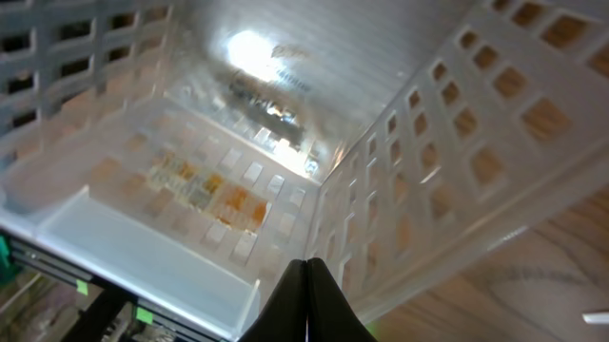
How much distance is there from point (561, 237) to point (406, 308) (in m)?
0.11

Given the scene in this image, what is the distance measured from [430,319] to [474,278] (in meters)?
0.06

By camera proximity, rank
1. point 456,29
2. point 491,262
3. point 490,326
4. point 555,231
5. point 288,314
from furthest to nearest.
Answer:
point 490,326 → point 491,262 → point 555,231 → point 456,29 → point 288,314

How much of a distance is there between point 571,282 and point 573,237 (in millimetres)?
37

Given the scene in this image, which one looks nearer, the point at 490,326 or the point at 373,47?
the point at 373,47

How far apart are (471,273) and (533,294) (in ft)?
0.13

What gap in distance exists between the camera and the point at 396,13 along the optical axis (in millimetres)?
128

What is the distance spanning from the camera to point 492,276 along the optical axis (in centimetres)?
18.8

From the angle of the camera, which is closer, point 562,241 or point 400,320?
point 562,241

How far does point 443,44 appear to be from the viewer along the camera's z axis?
133mm

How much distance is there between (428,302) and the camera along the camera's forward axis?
215mm

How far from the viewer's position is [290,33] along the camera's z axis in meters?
0.14

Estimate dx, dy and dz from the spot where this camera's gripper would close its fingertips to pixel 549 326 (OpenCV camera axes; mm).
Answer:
(163, 68, 106)

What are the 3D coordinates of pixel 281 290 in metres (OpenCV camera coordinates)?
(-0.005, 0.028, 0.071)

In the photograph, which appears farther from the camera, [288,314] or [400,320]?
[400,320]

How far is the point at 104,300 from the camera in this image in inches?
11.65

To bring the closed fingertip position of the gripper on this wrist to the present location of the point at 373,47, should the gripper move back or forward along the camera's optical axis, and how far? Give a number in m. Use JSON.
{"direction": "forward", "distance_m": 0.044}

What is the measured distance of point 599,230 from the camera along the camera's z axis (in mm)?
154

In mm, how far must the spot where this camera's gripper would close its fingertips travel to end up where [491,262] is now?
144

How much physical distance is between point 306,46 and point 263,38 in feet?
0.07

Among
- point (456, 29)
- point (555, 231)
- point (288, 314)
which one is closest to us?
point (288, 314)

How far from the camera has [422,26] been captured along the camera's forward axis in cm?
12.9

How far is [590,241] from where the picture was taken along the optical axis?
159mm

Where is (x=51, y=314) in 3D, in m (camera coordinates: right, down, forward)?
(-1.420, 0.826, 1.738)

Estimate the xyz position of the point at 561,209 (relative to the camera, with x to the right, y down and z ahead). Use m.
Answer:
(0.130, 0.020, 0.153)

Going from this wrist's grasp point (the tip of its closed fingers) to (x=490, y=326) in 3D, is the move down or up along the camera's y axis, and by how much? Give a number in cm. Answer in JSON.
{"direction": "down", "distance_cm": 7.5}

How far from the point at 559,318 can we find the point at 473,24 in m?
0.20
